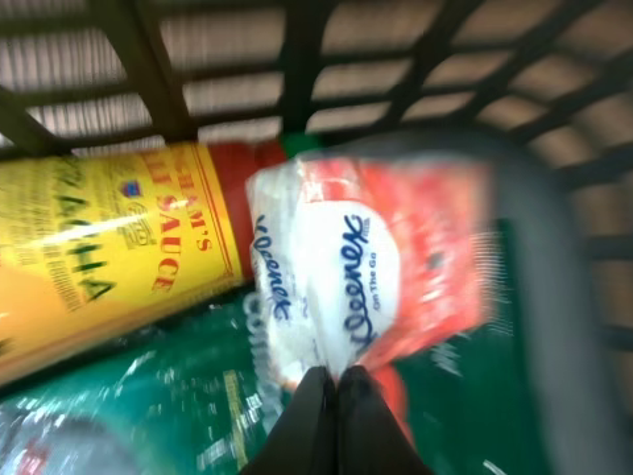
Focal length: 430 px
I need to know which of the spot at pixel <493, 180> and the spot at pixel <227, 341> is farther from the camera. spot at pixel <493, 180>
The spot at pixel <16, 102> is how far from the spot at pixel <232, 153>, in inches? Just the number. 2.0
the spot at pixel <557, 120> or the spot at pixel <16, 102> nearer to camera spot at pixel <16, 102>
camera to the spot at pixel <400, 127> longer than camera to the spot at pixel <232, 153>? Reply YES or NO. YES.
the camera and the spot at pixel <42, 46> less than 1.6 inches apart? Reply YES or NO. NO.
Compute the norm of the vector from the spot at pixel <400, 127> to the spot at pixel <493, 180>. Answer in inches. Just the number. 1.8
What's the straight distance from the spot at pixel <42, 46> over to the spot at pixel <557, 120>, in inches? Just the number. 6.0
